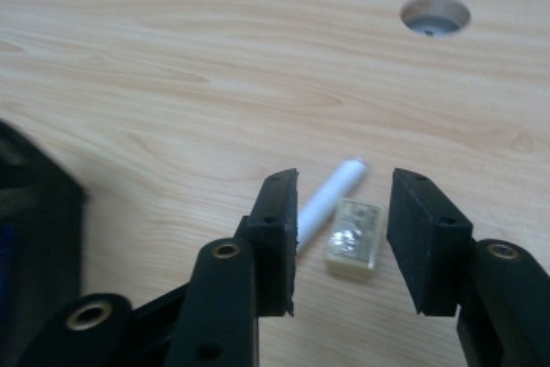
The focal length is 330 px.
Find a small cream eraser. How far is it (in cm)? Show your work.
Pixel: (358, 225)
Edges: (331, 231), (379, 243)
Size in pixels = √((379 − 331)² + (243 − 231)²) = 49 px
True size ≈ 2.2 cm
Distance = focal length × true size ÷ size in pixels = 330 × 2.2 ÷ 49 = 14.8 cm
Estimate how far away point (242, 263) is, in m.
0.067
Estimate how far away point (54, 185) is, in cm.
16.1
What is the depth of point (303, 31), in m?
0.250
